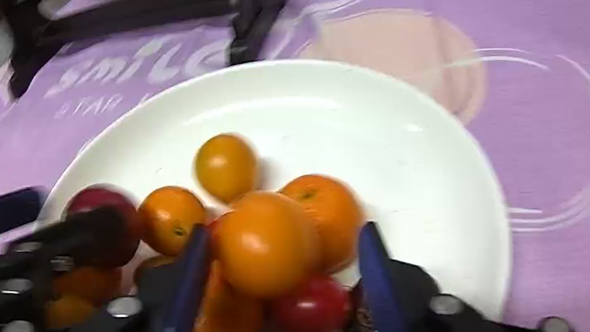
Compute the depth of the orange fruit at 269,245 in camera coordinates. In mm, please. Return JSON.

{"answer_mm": 123}

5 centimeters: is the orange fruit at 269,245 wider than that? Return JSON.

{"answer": false}

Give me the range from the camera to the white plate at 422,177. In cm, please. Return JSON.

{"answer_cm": 19.3}

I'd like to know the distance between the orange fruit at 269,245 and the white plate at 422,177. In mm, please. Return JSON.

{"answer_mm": 105}

